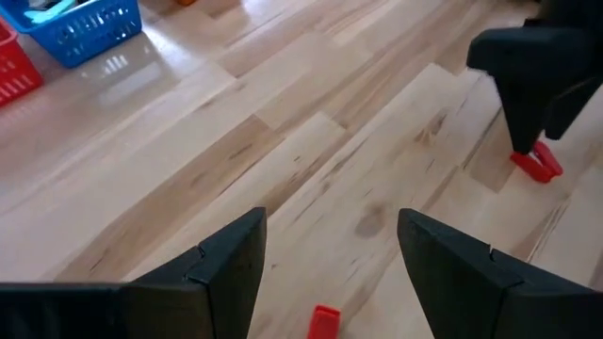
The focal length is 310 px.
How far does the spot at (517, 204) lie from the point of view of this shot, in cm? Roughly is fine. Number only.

28

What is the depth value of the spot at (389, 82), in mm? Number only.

334

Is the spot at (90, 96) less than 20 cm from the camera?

No

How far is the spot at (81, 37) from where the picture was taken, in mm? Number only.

297

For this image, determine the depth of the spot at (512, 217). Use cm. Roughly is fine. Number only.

27

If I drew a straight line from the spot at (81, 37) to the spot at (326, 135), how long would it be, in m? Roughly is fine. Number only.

0.26

